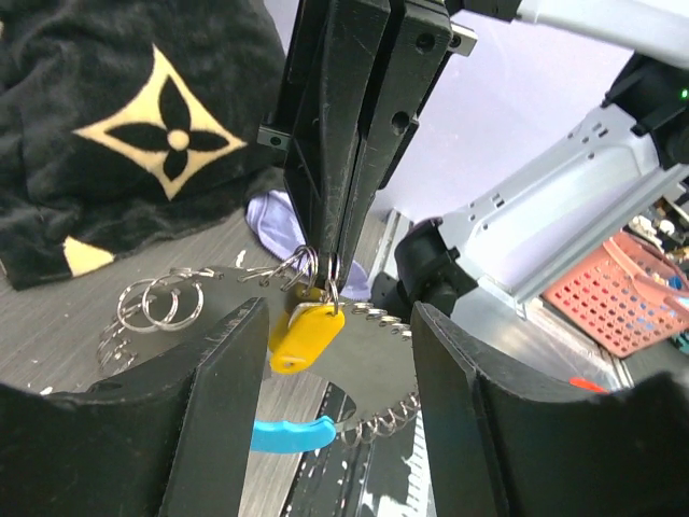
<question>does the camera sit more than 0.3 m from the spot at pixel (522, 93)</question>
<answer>yes</answer>
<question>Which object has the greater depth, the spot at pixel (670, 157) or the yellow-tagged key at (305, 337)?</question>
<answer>the spot at pixel (670, 157)</answer>
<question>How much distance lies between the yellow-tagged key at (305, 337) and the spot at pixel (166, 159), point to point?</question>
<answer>0.307 m</answer>
